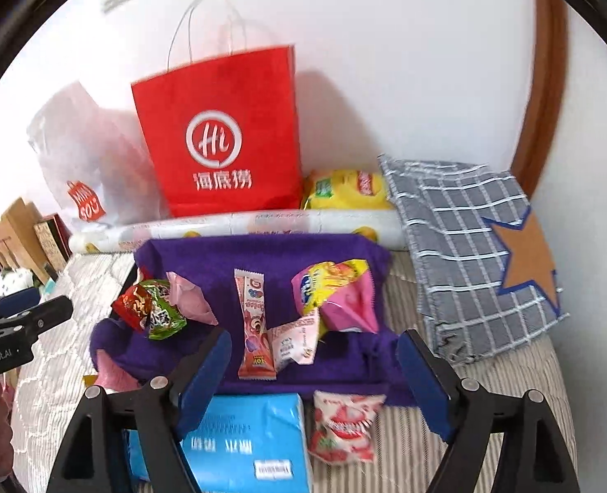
Okay, the red paper bag located at (223, 133) versus point (492, 152): which one's closer to the camera?
Answer:
The red paper bag located at (223, 133).
0.3 m: is the strawberry packet located at (345, 427) farther than that from the camera?
Answer:
Nope.
Guess how far the pink-yellow bag located at (334, 294) is from the lens.
Answer:
0.230 m.
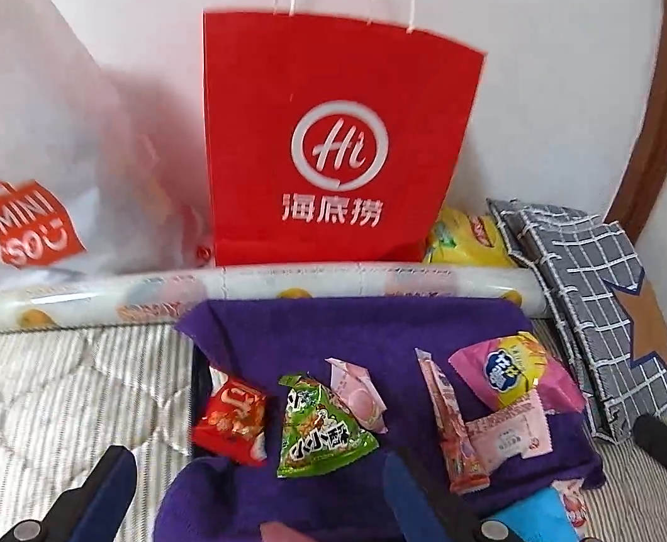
Okay, the red packet located at (233, 417) versus the pink-yellow bag located at (513, 376): which one's closer to the camera?
Answer:
The red packet.
0.2 m: is the rolled sheet located at (267, 284) farther than that from the camera?
Answer:
Yep.
Guess how far the white plastic bag located at (16, 165) is from the lens.
Answer:
0.216 m.
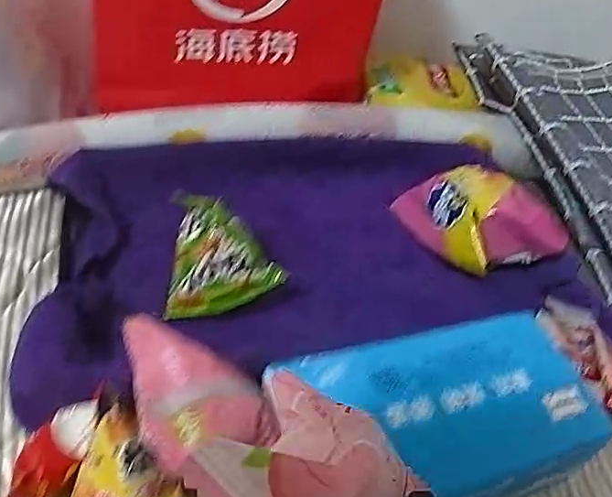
Okay, the pink peach snack packet located at (320, 489) versus point (377, 290): which one's closer to the camera?
Answer:
The pink peach snack packet located at (320, 489).
0.8 m: is point (352, 96) farther than that from the camera?
Answer:
Nope.
Guess how far point (23, 295) is from the lens.
Answer:
0.325 m.
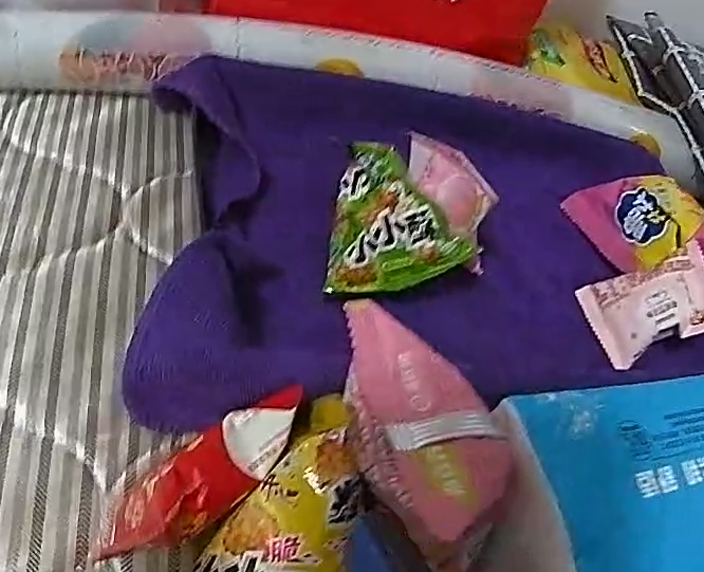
Okay, the yellow snack packet located at (275, 559) versus point (502, 68): which one's closer to the camera?
Answer:
The yellow snack packet located at (275, 559).
0.12 m: is point (163, 247) farther than that from the camera?
Answer:
Yep.
Guess how far point (122, 380) is from the lens.
Answer:
0.216 m.
